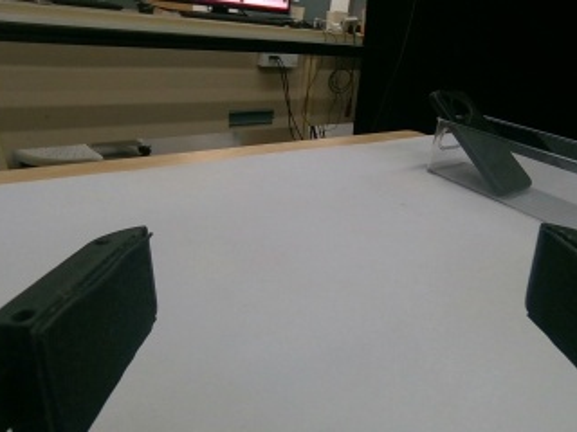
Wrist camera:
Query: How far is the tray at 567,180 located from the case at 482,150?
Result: 0.097 metres
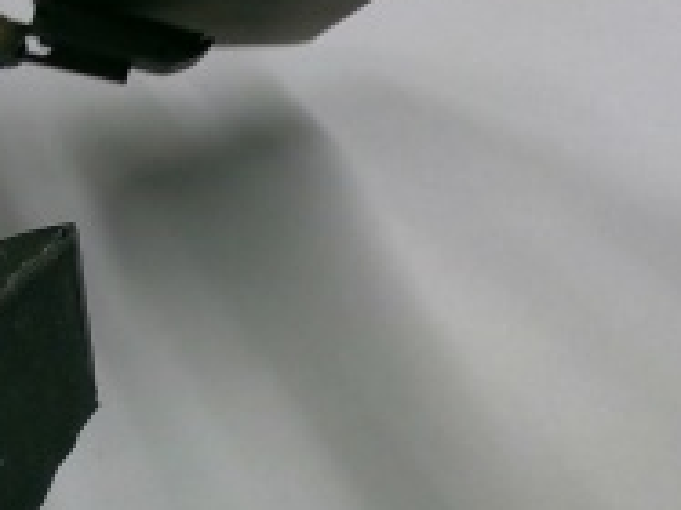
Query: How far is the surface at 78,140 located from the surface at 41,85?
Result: 0.036 metres
